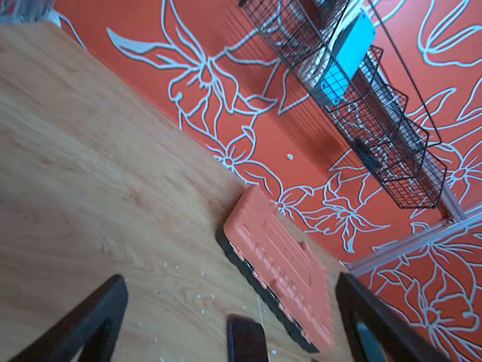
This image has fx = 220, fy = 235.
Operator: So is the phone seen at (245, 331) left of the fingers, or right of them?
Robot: right
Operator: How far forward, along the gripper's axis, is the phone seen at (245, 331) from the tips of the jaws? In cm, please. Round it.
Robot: 11cm
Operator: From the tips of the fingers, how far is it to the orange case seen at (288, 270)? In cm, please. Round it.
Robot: 34cm
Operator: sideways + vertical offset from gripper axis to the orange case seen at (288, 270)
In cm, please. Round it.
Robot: right 11cm / down 25cm
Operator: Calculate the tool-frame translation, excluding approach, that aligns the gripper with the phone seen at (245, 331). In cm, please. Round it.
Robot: right 2cm / down 26cm
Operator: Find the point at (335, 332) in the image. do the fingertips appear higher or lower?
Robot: higher
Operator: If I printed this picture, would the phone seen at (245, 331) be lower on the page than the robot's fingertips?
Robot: yes
